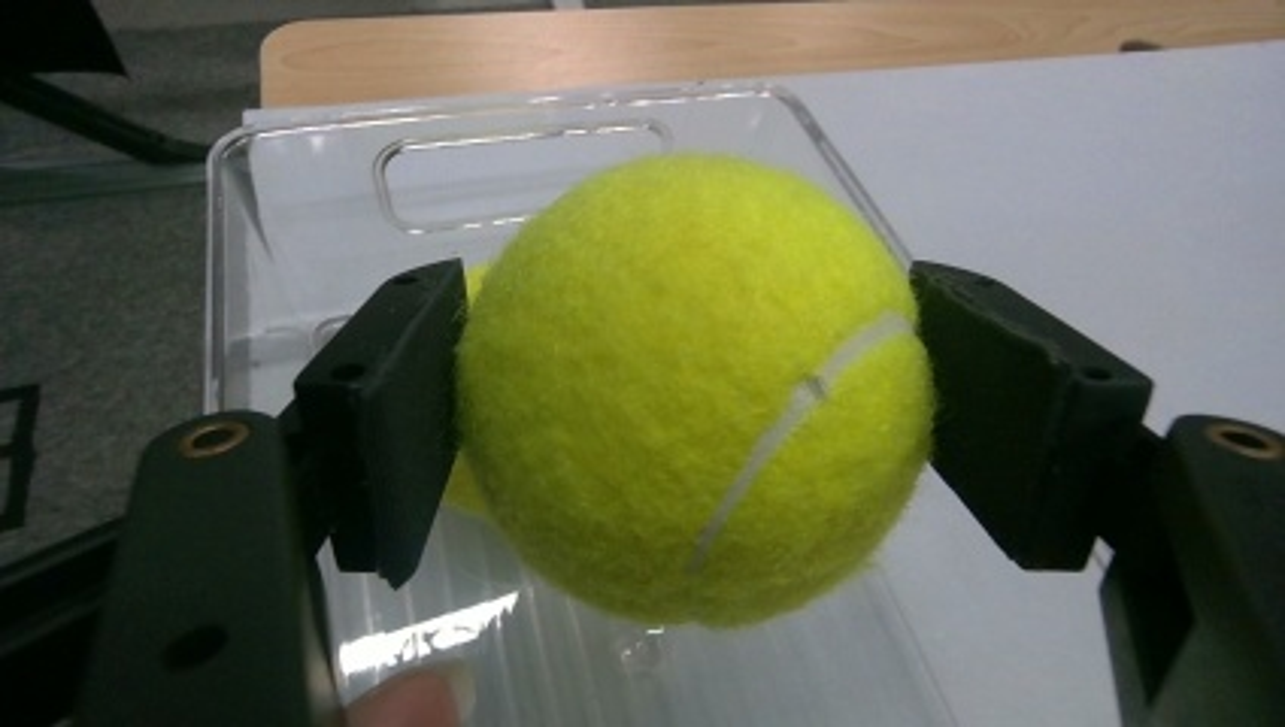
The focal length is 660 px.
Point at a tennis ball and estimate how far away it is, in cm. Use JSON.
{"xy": [698, 383], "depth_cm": 7.8}
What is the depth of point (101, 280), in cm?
101.9
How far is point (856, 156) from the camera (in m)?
0.308
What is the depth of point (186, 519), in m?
0.061
